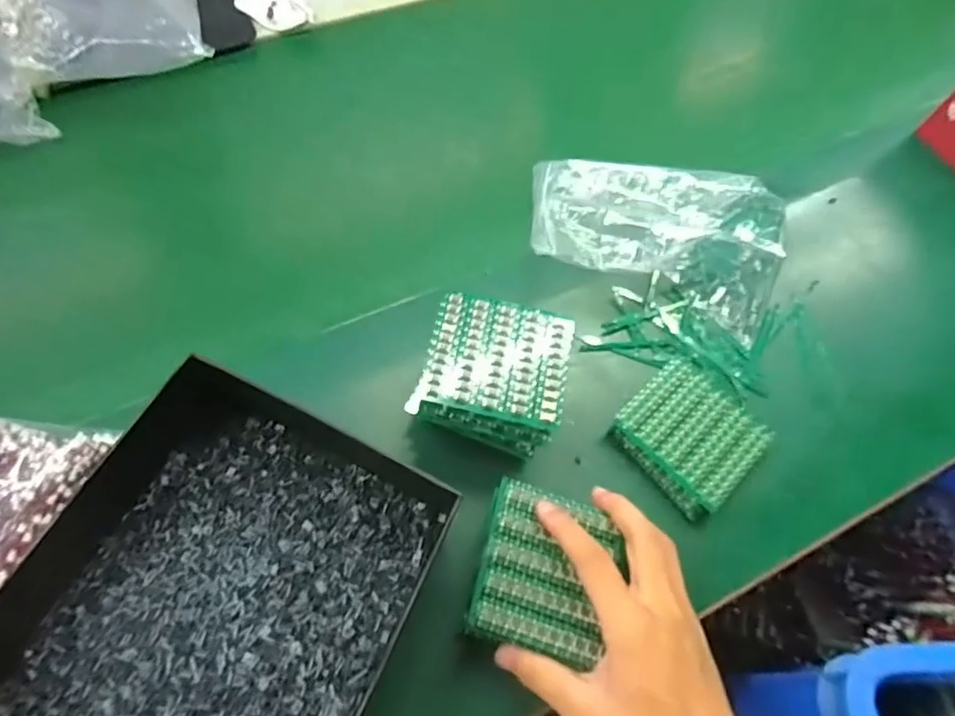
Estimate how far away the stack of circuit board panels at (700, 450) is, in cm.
42.2
